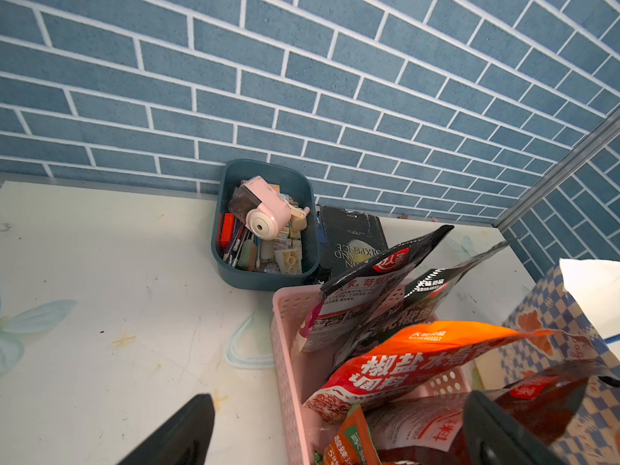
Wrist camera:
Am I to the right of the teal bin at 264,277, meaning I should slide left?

Yes

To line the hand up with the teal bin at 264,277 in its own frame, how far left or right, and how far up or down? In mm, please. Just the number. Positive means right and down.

[-109, 123]

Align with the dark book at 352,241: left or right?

right

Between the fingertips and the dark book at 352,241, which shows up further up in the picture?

The dark book at 352,241

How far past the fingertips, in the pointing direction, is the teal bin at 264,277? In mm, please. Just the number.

267

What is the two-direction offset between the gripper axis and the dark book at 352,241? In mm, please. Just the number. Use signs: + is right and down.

[30, 140]

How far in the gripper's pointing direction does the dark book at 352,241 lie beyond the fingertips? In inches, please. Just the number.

16

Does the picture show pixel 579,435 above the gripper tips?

No

